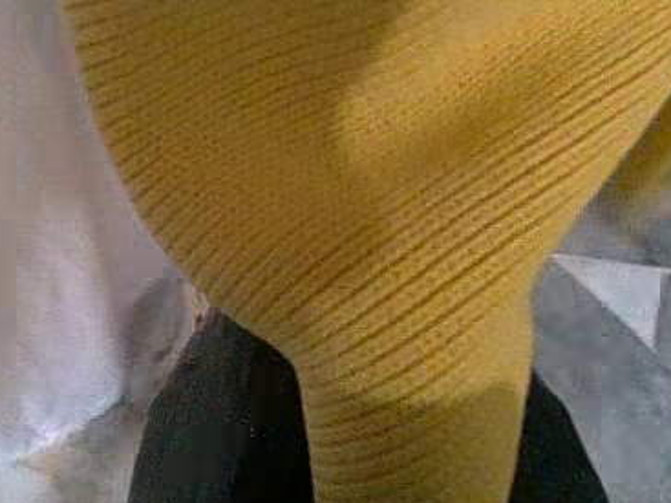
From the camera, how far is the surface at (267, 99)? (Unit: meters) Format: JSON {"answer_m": 0.062}
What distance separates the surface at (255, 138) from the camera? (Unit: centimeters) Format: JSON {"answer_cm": 6.2}
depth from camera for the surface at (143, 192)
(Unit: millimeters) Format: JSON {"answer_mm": 63}
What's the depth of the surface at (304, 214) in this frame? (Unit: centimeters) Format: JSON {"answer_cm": 6.1}
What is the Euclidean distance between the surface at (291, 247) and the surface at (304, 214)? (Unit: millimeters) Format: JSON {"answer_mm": 3}
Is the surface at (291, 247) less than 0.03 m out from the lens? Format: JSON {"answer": false}
